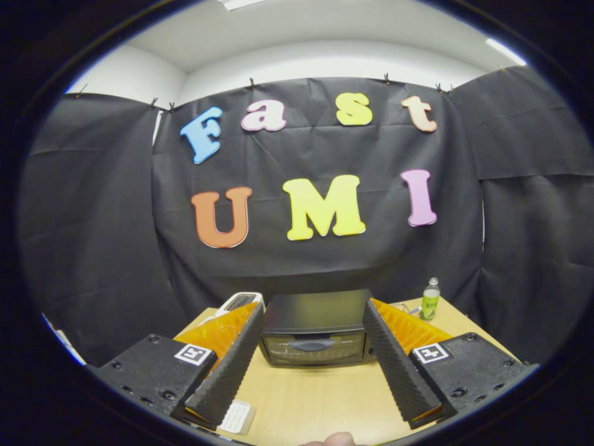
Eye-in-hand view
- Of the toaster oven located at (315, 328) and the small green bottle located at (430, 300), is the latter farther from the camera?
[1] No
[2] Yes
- 2
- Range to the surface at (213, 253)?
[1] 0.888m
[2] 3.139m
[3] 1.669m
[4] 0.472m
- 1
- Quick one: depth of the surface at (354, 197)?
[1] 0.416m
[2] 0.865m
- 2
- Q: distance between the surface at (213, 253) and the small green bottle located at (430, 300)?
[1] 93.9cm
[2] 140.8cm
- 1
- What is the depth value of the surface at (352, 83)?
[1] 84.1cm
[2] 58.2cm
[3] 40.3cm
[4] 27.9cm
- 1
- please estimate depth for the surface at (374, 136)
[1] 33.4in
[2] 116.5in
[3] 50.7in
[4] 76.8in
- 1
